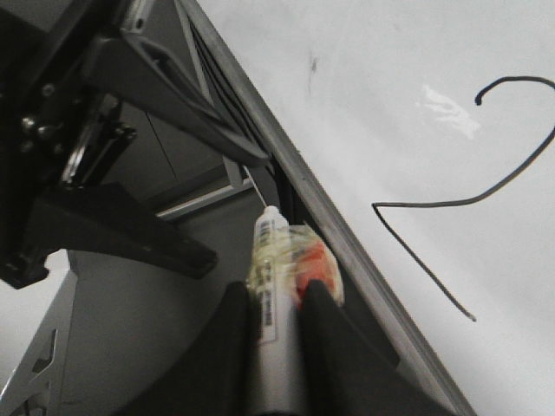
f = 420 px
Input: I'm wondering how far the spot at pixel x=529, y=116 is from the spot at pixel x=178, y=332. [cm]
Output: 114.4 cm
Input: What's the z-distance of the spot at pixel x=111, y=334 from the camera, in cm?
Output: 123.0 cm
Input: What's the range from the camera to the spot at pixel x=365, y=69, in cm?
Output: 30.1 cm
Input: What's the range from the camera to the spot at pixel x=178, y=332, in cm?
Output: 119.9 cm
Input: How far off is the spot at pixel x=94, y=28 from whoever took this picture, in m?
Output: 0.158 m
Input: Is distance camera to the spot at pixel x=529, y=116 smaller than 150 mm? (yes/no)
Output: no
